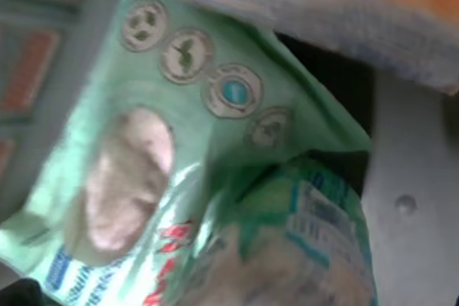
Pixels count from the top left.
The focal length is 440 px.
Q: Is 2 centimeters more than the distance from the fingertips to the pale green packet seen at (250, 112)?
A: no
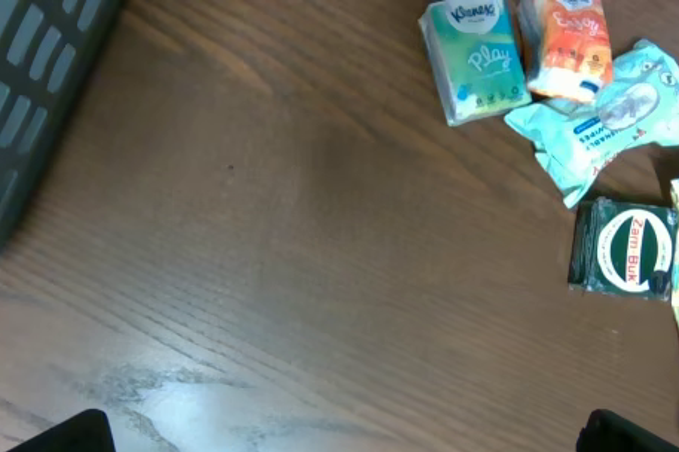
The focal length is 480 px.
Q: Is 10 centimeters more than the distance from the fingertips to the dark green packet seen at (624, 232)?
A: no
